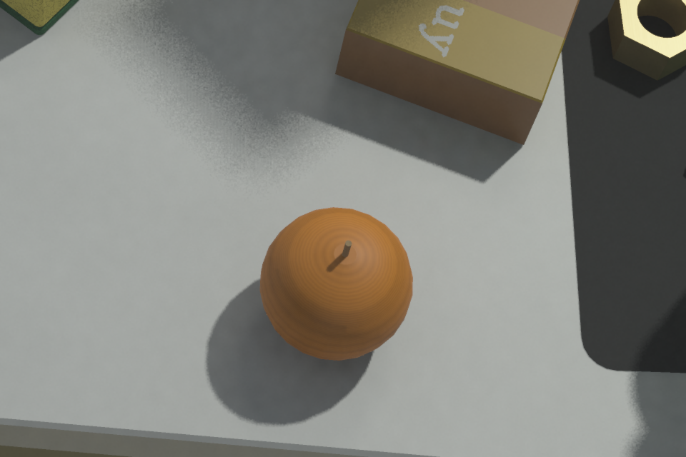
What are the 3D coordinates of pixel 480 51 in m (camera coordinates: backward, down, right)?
(-0.810, -0.075, 0.058)

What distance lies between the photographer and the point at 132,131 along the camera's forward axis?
818 millimetres

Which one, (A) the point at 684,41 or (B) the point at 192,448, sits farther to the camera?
(A) the point at 684,41

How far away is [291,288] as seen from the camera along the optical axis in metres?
0.743

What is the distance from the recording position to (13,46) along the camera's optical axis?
82.8cm

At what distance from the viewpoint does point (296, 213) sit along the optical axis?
31.91 inches

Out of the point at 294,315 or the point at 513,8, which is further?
the point at 513,8

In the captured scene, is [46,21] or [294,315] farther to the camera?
[46,21]

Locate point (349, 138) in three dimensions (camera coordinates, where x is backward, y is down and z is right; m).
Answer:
(-0.829, -0.039, 0.003)

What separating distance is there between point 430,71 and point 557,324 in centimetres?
11.9

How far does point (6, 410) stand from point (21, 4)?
0.586ft

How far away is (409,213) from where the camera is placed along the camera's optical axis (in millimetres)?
817

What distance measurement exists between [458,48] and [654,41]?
96 mm

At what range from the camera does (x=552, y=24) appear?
0.820 m

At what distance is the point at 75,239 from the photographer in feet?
2.601

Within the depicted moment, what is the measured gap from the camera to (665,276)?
81.9 centimetres

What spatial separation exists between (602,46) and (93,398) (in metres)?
0.282

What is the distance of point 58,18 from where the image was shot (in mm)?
835

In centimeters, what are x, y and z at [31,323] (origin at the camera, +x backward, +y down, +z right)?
(-77.4, 3.8, -12.6)

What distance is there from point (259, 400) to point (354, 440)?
0.042 m
